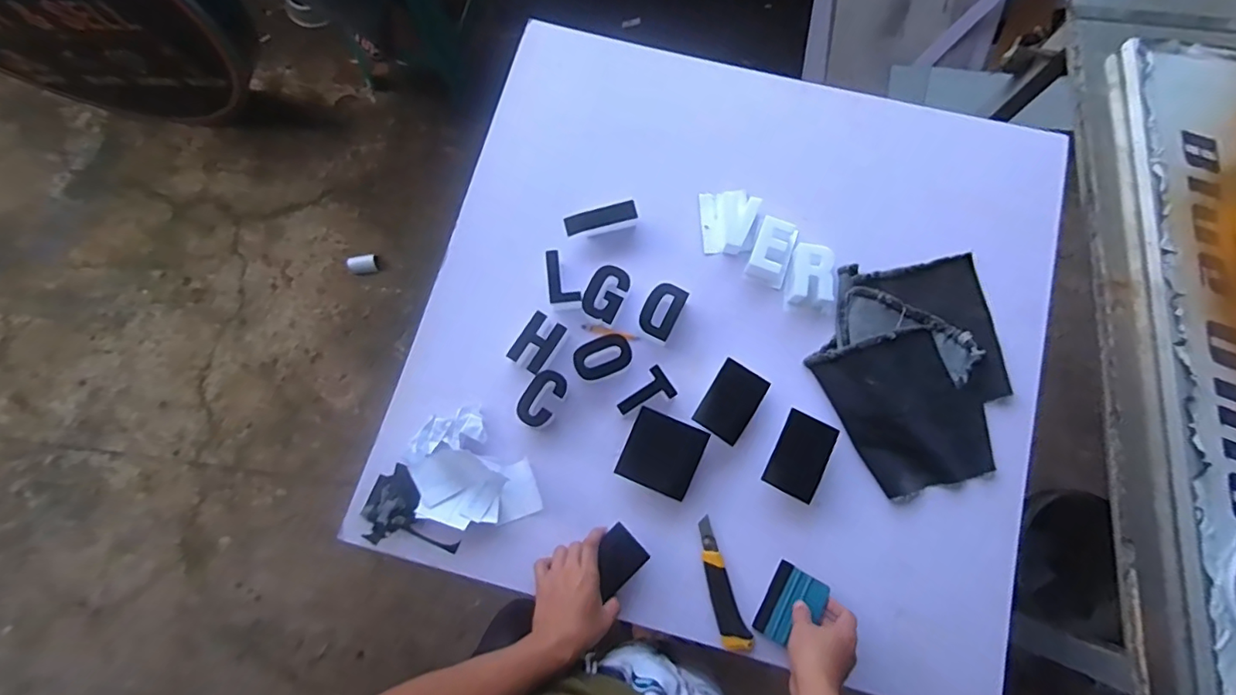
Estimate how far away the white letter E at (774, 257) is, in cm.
82.0
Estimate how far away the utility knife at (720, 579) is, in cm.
73.9
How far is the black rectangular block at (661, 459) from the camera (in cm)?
75.0
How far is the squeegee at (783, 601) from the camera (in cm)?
72.0
